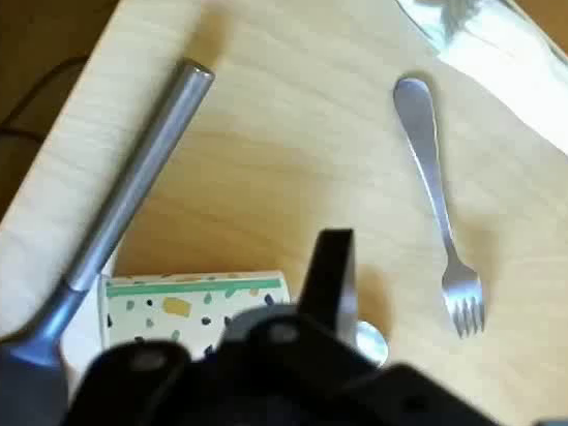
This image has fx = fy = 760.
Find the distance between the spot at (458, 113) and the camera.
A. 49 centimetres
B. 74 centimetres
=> A
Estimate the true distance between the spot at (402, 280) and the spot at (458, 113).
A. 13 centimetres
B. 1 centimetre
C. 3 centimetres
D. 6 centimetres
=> A
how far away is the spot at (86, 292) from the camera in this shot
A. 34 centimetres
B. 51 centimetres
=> B
